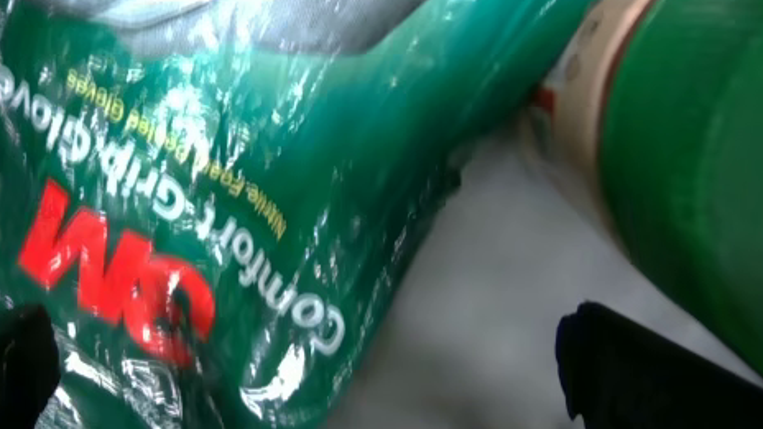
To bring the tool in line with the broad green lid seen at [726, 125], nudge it right.
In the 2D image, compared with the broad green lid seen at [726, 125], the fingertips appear lower.
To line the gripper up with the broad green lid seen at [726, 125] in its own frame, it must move 2 in up.
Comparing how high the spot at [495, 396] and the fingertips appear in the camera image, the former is lower.
